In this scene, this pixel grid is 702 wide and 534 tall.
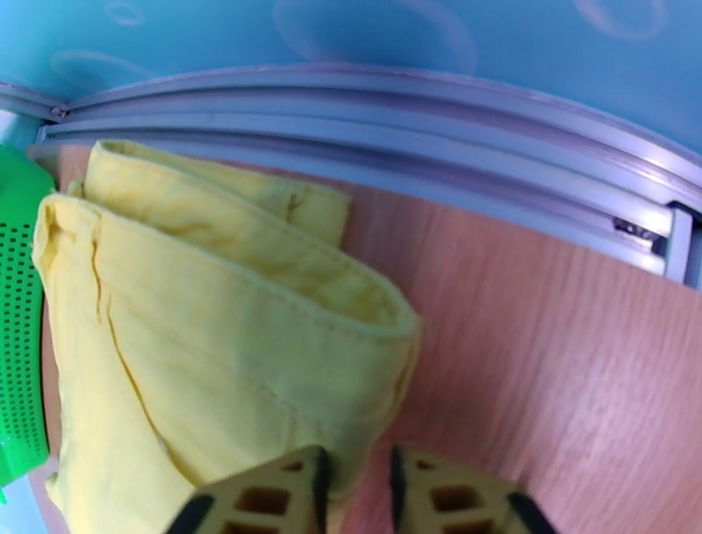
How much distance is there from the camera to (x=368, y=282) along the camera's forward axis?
0.343 feet

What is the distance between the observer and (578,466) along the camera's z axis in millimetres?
83

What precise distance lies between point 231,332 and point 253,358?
1.1cm

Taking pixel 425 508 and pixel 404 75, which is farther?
pixel 404 75

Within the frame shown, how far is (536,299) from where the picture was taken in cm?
9.2

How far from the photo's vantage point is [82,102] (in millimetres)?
311

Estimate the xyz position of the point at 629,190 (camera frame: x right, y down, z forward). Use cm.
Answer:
(9.2, -2.9, 9.8)

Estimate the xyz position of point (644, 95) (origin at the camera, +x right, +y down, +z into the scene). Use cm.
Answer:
(11.7, -7.4, 10.1)

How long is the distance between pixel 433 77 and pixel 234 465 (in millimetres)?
185

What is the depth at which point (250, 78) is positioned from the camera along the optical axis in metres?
0.20

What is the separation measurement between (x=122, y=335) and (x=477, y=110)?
0.608ft

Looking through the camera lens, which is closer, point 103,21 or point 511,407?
point 511,407

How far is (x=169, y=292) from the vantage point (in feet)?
0.38

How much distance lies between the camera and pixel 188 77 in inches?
8.80

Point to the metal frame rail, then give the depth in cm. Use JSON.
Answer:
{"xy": [394, 97], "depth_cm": 16.4}

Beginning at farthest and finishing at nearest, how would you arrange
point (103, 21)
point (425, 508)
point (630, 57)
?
point (103, 21)
point (630, 57)
point (425, 508)

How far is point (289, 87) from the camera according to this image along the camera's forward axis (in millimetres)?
188

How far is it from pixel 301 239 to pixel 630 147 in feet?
0.47

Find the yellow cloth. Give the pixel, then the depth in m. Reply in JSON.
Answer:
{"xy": [218, 335], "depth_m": 0.110}
